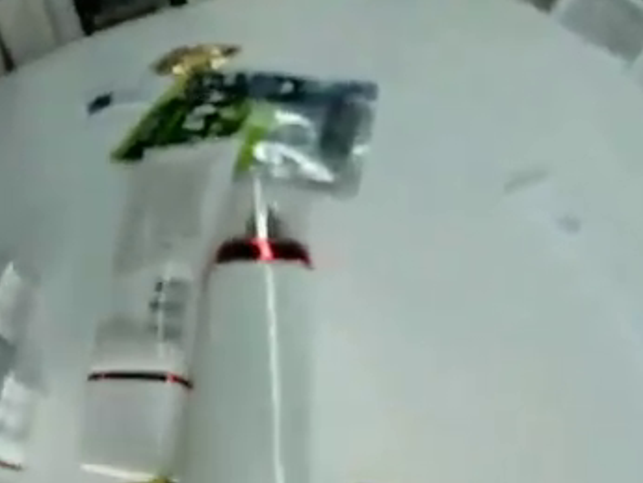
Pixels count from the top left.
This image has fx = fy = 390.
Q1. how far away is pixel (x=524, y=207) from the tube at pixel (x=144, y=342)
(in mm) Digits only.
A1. 227

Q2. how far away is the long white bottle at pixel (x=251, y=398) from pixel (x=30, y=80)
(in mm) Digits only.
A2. 433

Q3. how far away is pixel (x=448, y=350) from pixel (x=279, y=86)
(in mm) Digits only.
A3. 219

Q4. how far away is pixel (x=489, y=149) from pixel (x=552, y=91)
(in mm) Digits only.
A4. 190

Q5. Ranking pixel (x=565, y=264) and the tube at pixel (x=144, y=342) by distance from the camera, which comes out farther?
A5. pixel (x=565, y=264)

